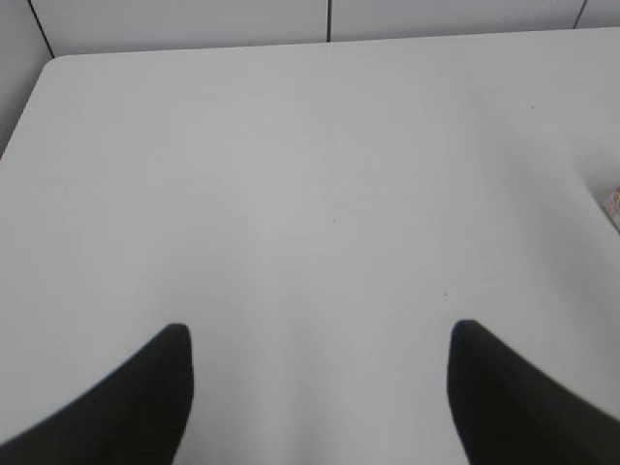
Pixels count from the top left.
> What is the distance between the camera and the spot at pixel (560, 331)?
39cm
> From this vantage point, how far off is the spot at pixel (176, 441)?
11cm
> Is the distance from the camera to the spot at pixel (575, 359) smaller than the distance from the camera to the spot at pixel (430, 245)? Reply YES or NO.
YES
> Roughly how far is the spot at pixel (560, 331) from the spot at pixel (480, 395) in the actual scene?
34cm
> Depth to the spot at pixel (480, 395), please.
10cm
